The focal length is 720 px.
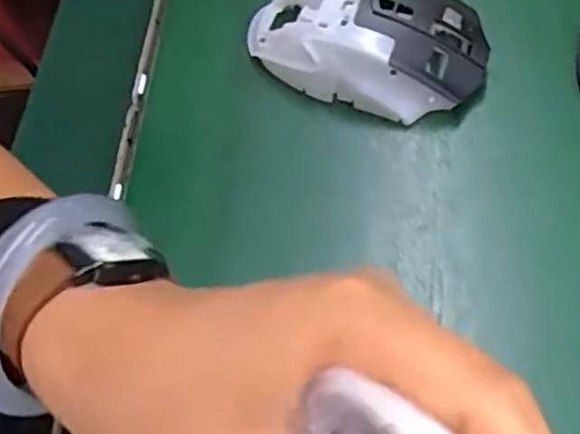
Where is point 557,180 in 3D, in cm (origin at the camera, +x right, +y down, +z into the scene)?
(11.7, -1.6, 30.4)

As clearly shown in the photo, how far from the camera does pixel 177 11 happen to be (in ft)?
1.253

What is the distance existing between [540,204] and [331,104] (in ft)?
0.350

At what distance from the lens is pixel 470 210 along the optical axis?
305 mm

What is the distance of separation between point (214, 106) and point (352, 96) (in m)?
0.070

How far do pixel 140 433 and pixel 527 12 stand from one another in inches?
11.10

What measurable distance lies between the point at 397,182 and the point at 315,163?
41mm

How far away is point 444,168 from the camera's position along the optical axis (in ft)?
1.033

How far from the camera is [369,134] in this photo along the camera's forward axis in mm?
329

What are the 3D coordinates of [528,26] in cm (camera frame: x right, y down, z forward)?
(12.3, -9.8, 35.2)

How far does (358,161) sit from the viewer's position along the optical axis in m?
0.325

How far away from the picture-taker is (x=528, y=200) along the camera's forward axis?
0.302 m

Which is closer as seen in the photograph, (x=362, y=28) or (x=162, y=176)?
(x=362, y=28)

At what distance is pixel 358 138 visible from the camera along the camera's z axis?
330 millimetres

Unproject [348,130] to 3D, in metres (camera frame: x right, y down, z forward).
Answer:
(0.027, -0.041, 0.334)

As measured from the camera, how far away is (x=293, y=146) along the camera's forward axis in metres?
0.338

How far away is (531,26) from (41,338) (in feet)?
0.887

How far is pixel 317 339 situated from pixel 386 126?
181 mm

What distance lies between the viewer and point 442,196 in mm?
309
